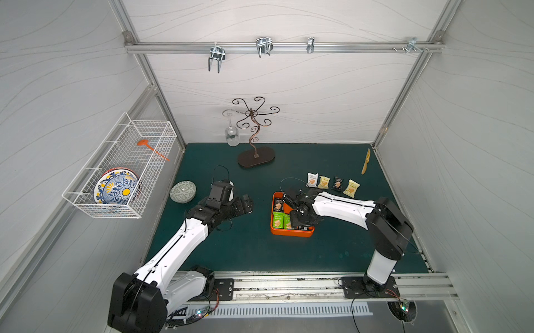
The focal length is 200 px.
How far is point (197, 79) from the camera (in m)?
0.949
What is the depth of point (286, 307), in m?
0.721
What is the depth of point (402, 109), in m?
1.040
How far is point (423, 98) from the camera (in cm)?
90.1
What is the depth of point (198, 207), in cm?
59.3
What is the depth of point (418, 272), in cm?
80.8
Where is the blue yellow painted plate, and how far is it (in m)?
(117, 186), 0.633 m
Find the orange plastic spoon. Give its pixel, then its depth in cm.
(143, 143), 79.4 cm
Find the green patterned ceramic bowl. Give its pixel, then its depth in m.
(182, 192), 1.002 m
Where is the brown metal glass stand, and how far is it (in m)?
(252, 158), 1.149 m
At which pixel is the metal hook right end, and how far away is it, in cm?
(412, 44), 77.9 cm
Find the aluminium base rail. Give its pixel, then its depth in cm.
(333, 287), 76.4 cm
